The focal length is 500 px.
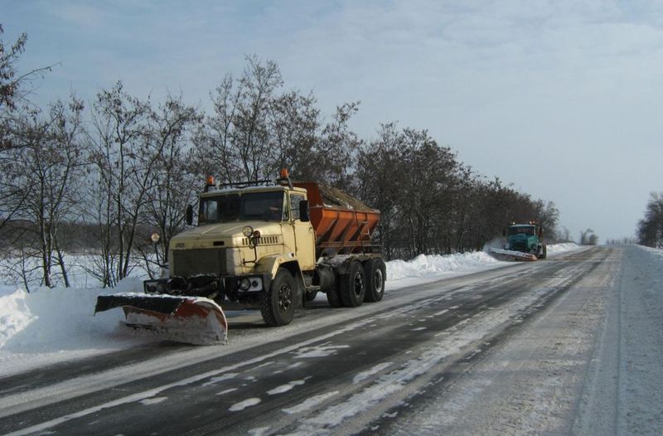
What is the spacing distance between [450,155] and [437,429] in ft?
113

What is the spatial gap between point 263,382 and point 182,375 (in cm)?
103

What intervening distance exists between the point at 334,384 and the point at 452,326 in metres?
3.88

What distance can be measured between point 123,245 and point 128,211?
135 centimetres

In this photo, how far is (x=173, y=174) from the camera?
18.9m

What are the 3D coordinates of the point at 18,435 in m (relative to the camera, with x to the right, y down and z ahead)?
(-2.41, 1.68, 3.86)

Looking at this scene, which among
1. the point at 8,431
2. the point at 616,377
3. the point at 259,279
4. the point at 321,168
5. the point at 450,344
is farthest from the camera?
the point at 321,168

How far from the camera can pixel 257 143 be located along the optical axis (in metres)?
21.6

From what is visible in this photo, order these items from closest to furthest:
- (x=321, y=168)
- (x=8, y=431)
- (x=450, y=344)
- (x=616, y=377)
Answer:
(x=8, y=431), (x=616, y=377), (x=450, y=344), (x=321, y=168)

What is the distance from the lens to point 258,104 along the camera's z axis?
21.4 meters

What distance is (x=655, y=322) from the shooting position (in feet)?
26.9

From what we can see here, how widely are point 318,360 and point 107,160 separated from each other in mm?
14232

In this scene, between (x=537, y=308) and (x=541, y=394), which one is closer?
(x=541, y=394)

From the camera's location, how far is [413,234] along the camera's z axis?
3644 cm

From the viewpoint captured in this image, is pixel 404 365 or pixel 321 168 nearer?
pixel 404 365

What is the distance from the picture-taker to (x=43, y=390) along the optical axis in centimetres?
514

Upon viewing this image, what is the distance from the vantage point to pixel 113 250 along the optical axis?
18.7 metres

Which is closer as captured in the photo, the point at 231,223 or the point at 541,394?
the point at 541,394

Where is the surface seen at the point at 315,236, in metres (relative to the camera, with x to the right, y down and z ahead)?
(-0.34, 0.40, 10.65)

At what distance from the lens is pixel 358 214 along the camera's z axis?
41.5ft

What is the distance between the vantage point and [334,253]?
37.7 feet

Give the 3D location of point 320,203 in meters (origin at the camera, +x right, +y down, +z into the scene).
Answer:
(-0.25, -0.32, 11.22)

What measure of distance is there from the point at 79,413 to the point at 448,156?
34593 millimetres
